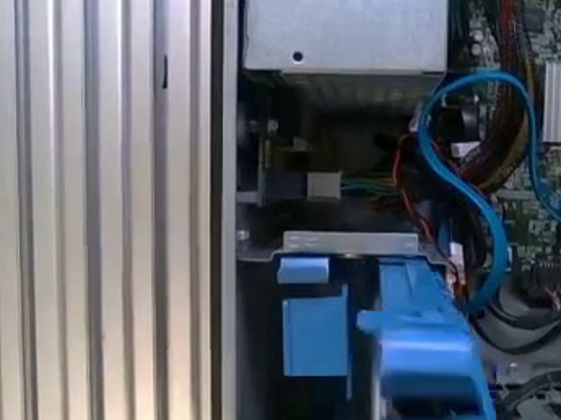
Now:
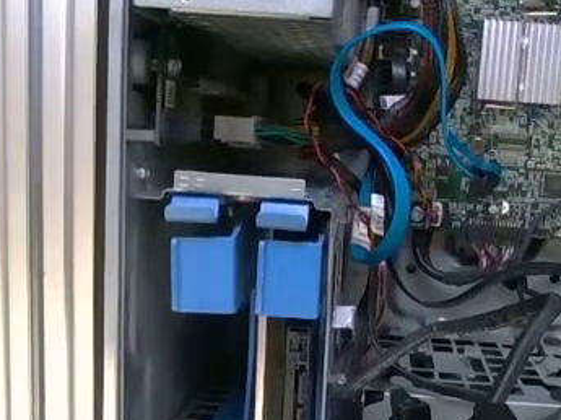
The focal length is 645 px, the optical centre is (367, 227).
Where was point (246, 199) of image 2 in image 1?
[352, 256]
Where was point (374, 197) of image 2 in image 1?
[453, 246]
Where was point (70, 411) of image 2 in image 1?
out of view
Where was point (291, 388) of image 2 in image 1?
out of view
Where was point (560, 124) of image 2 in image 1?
out of view
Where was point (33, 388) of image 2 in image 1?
out of view
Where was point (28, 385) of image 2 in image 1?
out of view
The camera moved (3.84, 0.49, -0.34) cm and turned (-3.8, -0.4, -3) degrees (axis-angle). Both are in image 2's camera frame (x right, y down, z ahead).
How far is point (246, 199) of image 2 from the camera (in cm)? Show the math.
Match in image 1: (352, 256)
Lens distortion: small
Without the rotation = (352, 256) rotated by (3.8, 0.4, 3) degrees = (356, 213)
Shift in x = 356 − 246 = 110 px
Pixels from centre = 356 − 367 = -11 px
Depth = (focal length × move right − pixels from centre × move ahead) ÷ shift = (645 × 3.84 − (-11) × (-0.34)) ÷ 110 = (2476.8 − 3.74) ÷ 110 = 2473.06 ÷ 110 = 22.5 cm
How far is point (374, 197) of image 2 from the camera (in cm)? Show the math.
Match in image 1: (453, 246)
Lens distortion: small
Without the rotation = (453, 246) rotated by (3.8, 0.4, 3) degrees = (458, 208)
Shift in x = 458 − 374 = 84 px
Pixels from centre = 458 − 367 = 91 px
Depth = (focal length × move right − pixels from centre × move ahead) ÷ shift = (645 × 3.84 − 91 × (-0.34)) ÷ 84 = (2476.8 − (-30.94)) ÷ 84 = 2507.74 ÷ 84 = 29.9 cm
